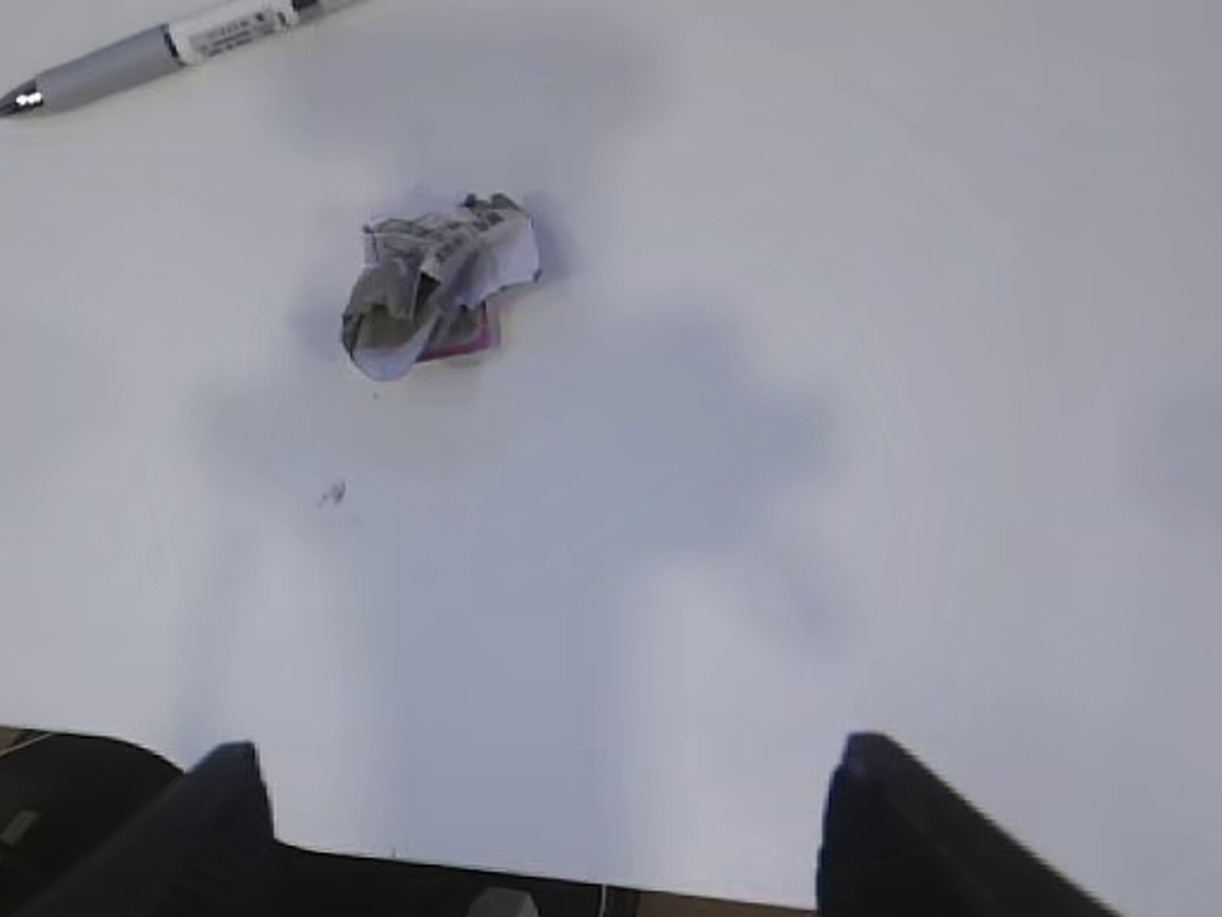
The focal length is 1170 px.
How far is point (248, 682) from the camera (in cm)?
32.3
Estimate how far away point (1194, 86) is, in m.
0.301
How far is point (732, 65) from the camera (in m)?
0.313
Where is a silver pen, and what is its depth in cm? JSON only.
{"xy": [156, 53], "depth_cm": 32.0}
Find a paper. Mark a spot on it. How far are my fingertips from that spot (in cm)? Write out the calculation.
Where the fingertips would meet: at (539, 772), depth ≈ 12.1 cm
Paper: at (437, 263), depth ≈ 29.0 cm
Forward = object depth − fingertip depth = 29.0 − 12.1 = 16.9 cm
Right of the fingertips ≈ -2.7 cm
Down from the fingertips ≈ -9.1 cm
Straight-line distance = √(forward² + right² + down²) = √(16.9² + (-2.7)² + (-9.1)²) = 19.4 cm
